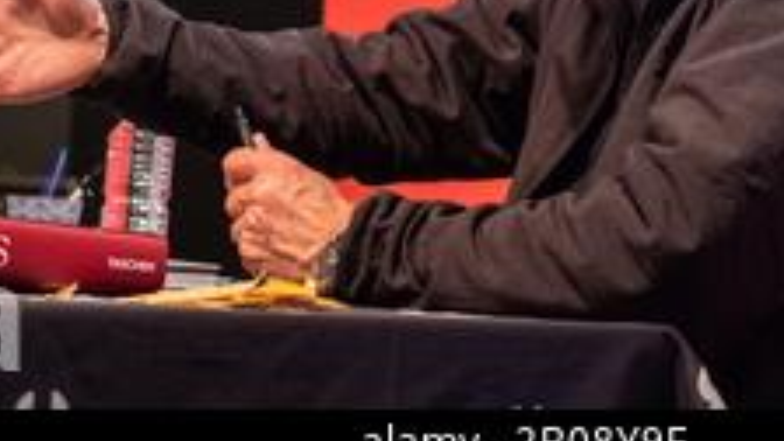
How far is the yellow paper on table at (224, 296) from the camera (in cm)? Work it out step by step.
Edges: (132, 297), (328, 297)
True size ≈ 14.2 cm
Apparent size = 328 − 132 = 196 px
Focal length ≈ 2030 px
Depth = focal length × true size / apparent size = 2030 × 14.2 / 196 = 147.1 cm
